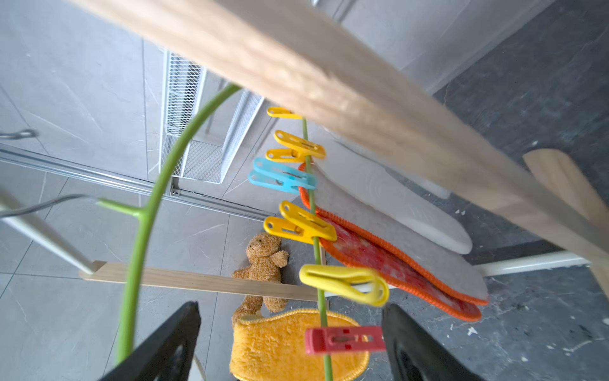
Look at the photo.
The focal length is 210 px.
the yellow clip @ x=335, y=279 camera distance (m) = 0.141
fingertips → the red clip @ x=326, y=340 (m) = 0.047
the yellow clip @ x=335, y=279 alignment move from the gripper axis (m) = right by 0.027 / down by 0.024
